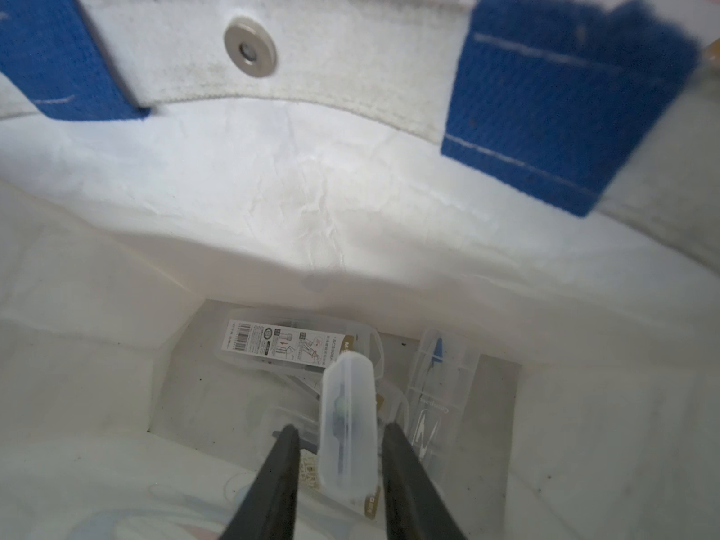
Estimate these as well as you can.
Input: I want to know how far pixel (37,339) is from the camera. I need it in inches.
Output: 5.5 inches.
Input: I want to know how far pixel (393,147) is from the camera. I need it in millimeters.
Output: 95 millimeters.
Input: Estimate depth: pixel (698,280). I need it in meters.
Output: 0.072 meters.
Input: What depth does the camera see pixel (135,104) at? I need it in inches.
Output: 3.8 inches.
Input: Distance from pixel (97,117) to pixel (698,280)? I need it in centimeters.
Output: 17.6 centimeters.
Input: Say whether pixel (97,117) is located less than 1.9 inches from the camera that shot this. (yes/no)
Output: No.
